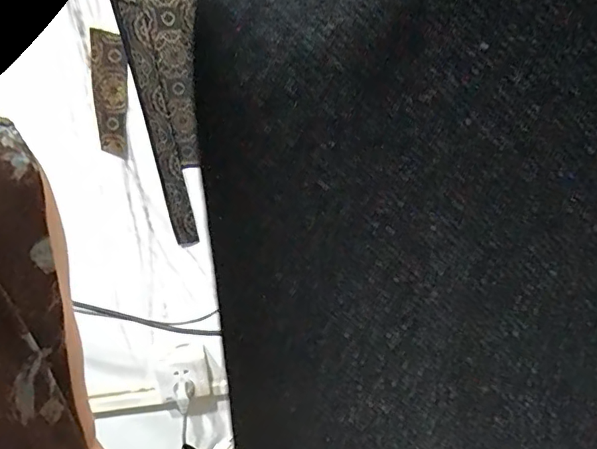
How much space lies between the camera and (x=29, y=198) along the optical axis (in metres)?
0.272

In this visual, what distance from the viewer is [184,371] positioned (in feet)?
2.928

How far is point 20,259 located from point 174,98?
53.5 centimetres

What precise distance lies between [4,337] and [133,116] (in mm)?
578

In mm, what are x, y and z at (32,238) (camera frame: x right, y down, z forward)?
(-138, 7, 269)

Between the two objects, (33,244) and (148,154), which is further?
(148,154)

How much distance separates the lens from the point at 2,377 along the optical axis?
0.235 metres

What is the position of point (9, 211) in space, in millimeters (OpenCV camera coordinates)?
(-145, -6, 259)

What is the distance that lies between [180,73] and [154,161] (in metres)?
0.138

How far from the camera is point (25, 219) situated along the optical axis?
10.53 inches

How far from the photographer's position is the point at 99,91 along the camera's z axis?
29.19 inches

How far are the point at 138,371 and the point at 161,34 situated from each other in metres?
0.569

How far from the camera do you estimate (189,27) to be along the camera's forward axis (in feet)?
2.365

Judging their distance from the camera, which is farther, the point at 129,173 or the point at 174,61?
the point at 129,173

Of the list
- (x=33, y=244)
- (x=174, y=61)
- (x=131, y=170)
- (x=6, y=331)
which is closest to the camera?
(x=6, y=331)

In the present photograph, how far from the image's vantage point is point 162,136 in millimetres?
769

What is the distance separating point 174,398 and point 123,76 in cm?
53.4

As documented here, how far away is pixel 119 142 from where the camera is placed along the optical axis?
0.752 m

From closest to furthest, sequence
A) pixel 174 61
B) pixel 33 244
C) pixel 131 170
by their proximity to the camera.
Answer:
pixel 33 244 → pixel 174 61 → pixel 131 170

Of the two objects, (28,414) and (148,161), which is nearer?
(28,414)

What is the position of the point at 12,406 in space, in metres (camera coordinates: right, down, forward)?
(-0.131, 0.083, 0.237)

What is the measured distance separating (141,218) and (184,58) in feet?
0.916

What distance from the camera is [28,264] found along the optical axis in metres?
0.265
